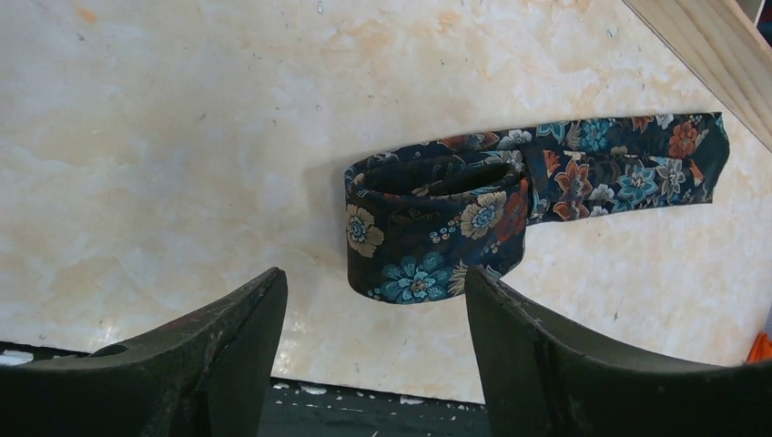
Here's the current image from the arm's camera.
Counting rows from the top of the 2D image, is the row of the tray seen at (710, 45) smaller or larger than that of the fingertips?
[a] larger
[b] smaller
b
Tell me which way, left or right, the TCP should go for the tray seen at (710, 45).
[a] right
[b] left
a
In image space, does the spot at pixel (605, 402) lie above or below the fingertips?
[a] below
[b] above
a
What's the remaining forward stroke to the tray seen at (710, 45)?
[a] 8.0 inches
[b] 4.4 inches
a
